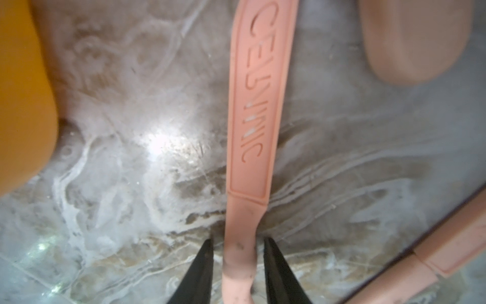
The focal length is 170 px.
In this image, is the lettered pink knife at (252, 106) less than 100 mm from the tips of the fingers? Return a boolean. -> true
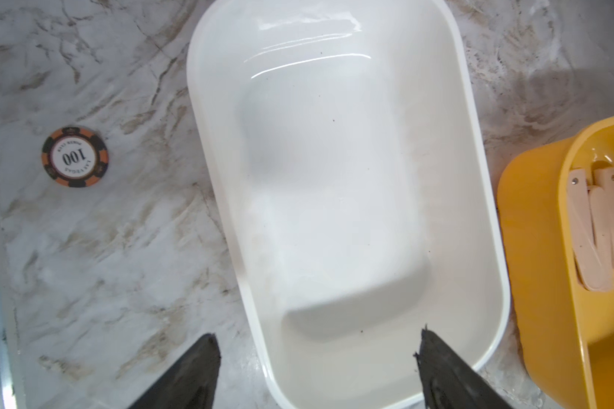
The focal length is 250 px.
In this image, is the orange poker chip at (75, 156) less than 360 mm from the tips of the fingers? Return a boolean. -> true
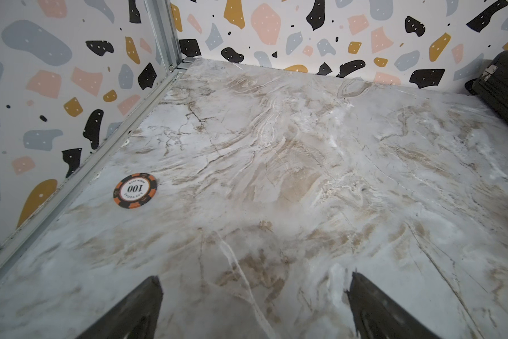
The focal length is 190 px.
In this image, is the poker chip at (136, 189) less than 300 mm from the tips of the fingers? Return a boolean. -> true
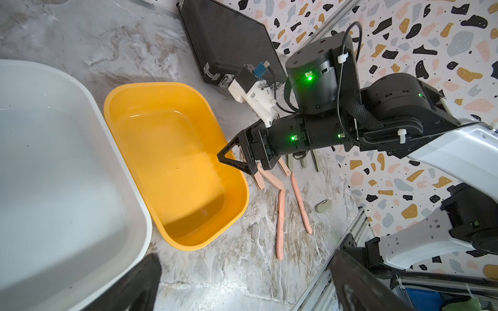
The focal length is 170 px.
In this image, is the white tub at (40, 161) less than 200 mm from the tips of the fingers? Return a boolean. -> false
